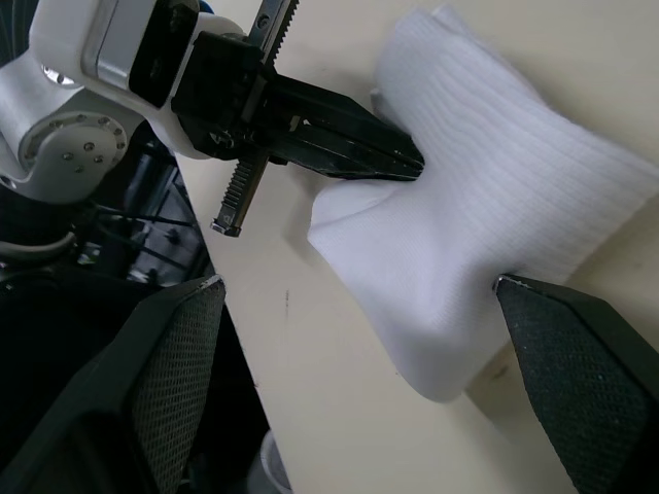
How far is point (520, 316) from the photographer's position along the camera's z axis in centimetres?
8.8

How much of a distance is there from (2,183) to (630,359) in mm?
283

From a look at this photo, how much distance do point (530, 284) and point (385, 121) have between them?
106 mm

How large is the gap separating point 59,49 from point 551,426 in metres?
0.160

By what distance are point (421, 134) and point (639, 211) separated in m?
0.075

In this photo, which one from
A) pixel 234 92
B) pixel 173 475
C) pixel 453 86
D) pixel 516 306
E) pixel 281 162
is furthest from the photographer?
pixel 281 162

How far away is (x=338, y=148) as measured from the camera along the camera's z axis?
166 mm

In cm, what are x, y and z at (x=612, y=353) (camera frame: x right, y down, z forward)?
(4.5, 1.7, 6.3)

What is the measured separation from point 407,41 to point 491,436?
0.139 meters

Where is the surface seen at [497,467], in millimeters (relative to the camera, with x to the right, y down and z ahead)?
(47, 62, 110)

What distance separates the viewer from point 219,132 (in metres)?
0.164

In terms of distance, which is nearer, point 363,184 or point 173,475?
point 173,475

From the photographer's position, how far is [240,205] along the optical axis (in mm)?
196

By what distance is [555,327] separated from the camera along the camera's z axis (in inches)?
3.00

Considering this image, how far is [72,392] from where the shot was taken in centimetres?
5.7

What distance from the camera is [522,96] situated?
104 mm

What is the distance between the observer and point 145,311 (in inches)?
2.88

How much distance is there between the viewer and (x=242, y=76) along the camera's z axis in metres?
0.157

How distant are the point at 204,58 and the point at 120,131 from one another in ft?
0.309

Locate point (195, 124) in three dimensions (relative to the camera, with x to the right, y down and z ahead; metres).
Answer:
(-0.055, -0.050, 0.165)

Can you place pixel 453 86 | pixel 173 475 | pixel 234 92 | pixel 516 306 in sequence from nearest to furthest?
pixel 173 475 → pixel 516 306 → pixel 453 86 → pixel 234 92

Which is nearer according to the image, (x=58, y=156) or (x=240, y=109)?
(x=240, y=109)

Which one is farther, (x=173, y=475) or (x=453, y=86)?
(x=453, y=86)
